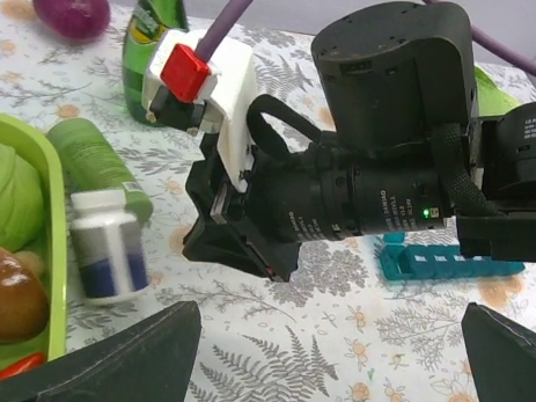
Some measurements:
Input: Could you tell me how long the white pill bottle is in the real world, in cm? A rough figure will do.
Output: 9 cm
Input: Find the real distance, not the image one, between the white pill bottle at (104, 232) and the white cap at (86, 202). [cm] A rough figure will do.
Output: 3 cm
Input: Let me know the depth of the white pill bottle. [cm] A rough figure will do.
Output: 34 cm
